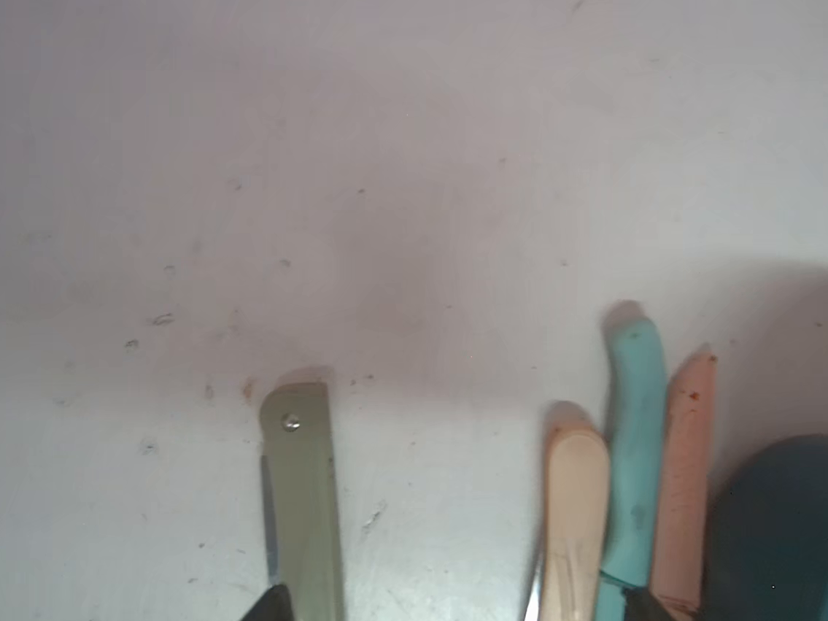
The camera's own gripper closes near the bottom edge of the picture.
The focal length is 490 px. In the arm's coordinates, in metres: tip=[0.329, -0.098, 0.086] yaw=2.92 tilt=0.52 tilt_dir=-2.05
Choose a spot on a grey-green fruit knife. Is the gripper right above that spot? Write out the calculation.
Grey-green fruit knife: at (307, 552)
Where the gripper would land: (419, 501)
Error right in the picture ≈ -0.037 m
Error up in the picture ≈ -0.014 m
Picture right, in the arm's axes = (cos(yaw), sin(yaw)) = (cos(2.92), sin(2.92)) = (-0.976, 0.220)
Picture up, in the arm's axes = (-sin(yaw), cos(yaw)) = (-0.220, -0.976)
Move = error right × picture right + error up × picture up = -0.037 × (-0.976, 0.220) + (-0.014) × (-0.220, -0.976) = (0.039, 0.006) m
New position = tip + move = (0.329, -0.098) + (0.039, 0.006) = (0.368, -0.092) m
Length of the move = √(0.039² + 0.006²) = 0.039 m
Lined up (within 0.02 m)? 0.039 ≥ 0.02, so no
